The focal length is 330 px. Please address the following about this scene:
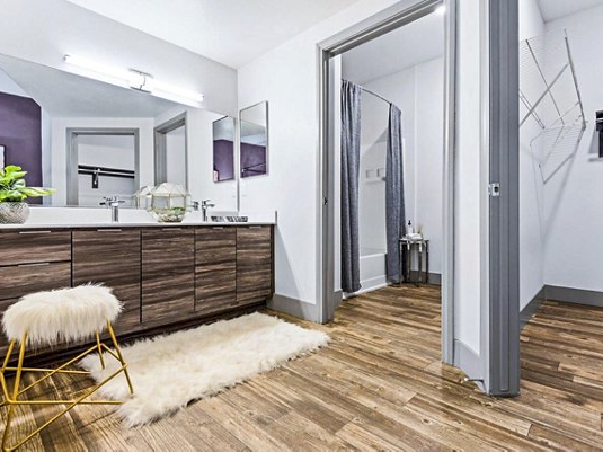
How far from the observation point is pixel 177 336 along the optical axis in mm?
2135

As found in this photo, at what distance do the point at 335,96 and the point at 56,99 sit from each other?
2018 mm

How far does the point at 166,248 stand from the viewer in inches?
84.7

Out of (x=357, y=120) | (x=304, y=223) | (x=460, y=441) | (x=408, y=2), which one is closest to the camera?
(x=460, y=441)

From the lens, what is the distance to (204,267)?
7.73 feet

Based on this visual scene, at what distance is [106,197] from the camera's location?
2.39m

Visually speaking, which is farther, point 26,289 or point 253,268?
point 253,268

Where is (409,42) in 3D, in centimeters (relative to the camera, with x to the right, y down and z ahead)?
(112, -190, 335)

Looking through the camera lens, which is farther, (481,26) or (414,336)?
(414,336)

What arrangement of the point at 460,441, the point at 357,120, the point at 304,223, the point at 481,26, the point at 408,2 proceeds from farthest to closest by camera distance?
the point at 357,120, the point at 304,223, the point at 408,2, the point at 481,26, the point at 460,441

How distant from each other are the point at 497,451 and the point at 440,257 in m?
2.86

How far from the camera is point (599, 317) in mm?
2498

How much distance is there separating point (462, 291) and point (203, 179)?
89.0 inches

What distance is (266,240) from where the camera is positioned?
111 inches

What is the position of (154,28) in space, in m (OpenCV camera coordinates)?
(-1.12, -1.51, 2.51)

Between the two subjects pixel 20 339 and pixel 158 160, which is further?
pixel 158 160

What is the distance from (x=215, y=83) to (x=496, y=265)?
2760mm

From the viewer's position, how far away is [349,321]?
8.19 ft

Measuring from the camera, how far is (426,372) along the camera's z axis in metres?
1.65

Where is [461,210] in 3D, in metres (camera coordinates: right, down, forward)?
(0.86, -0.09, 1.73)

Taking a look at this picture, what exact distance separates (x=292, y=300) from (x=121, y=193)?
5.11ft

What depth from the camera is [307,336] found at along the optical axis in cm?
211

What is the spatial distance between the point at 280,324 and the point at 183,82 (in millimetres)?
2172
